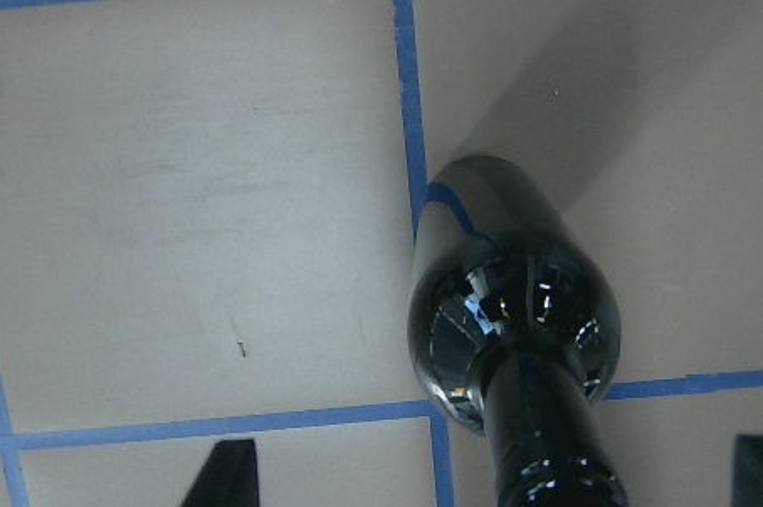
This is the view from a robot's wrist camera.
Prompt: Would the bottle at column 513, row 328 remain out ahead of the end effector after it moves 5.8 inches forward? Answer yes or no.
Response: no

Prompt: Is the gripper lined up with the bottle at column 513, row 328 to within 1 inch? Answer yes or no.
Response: yes

